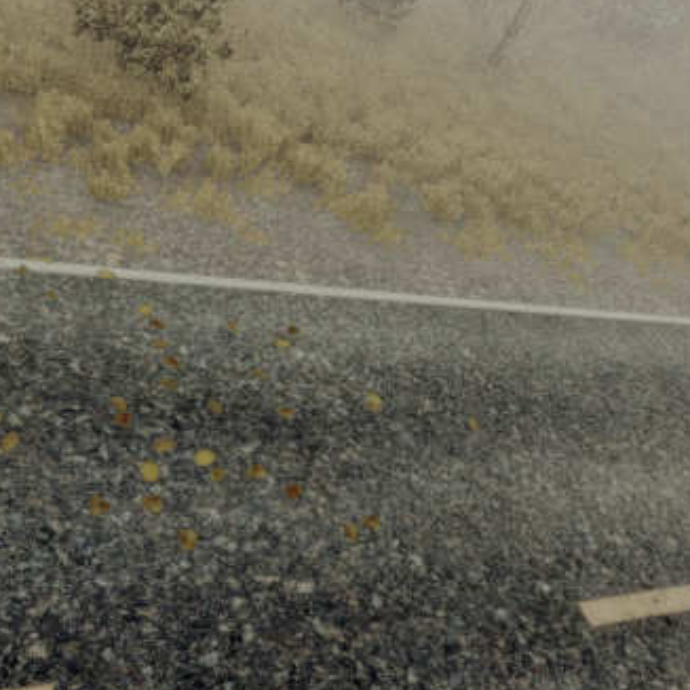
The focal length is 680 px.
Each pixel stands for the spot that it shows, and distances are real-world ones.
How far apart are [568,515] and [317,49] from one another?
11352 mm

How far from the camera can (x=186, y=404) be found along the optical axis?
15.9 ft

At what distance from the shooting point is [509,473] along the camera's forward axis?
18.6 ft

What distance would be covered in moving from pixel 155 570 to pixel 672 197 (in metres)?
12.8

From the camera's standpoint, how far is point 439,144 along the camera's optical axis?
10.6m

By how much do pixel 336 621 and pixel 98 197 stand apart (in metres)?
5.02

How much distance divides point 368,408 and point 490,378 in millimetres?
1650

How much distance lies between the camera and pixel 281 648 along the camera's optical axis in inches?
145

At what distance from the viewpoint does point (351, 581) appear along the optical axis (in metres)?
4.22

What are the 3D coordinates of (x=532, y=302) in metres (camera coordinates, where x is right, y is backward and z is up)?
(2.27, -8.75, 0.51)

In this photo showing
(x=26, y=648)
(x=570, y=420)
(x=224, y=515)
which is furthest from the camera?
(x=570, y=420)

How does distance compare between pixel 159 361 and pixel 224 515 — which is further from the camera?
pixel 159 361

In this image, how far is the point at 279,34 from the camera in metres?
13.7

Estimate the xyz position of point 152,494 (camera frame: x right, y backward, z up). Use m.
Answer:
(-1.22, -4.10, -0.94)

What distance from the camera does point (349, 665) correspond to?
3779 mm

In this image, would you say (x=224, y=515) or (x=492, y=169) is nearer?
(x=224, y=515)

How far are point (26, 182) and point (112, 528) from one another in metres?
4.19

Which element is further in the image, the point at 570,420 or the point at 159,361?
the point at 570,420

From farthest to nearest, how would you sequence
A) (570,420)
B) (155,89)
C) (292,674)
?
(155,89) > (570,420) > (292,674)

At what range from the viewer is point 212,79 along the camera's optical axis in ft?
34.7

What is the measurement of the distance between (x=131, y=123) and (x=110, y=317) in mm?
4356

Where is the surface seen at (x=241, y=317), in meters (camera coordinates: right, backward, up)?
(-0.94, -5.96, 0.24)

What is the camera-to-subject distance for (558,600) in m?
4.80
